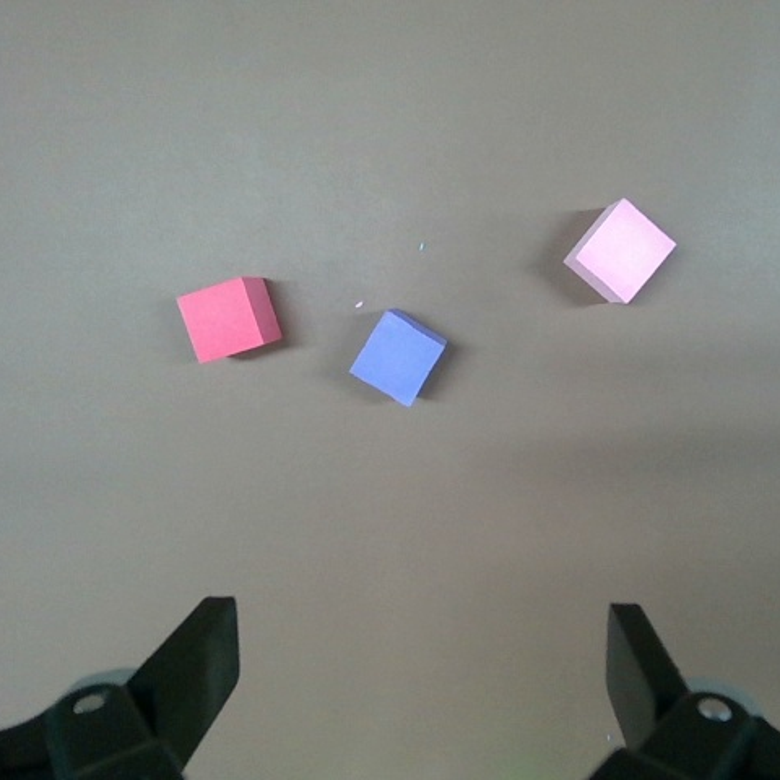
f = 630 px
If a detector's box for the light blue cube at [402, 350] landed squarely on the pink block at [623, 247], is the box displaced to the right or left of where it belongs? right
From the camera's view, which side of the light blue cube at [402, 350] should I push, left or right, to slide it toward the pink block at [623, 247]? left
